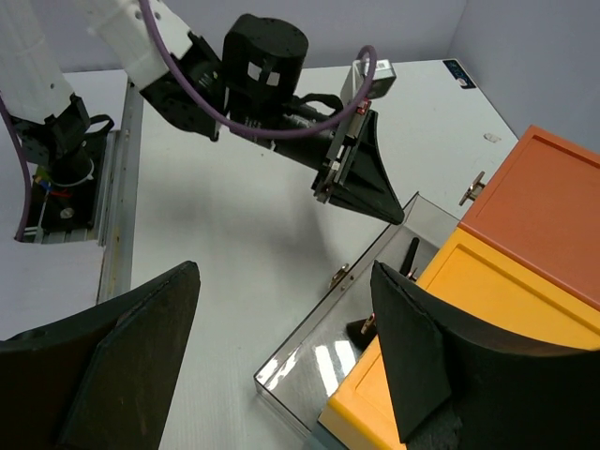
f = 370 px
> I'm aiming for the drawer located at [536, 211]: left or right from here?
right
> Forward distance along the approach axis, fingertips to the drawer located at [536, 211] in cm?
11.6
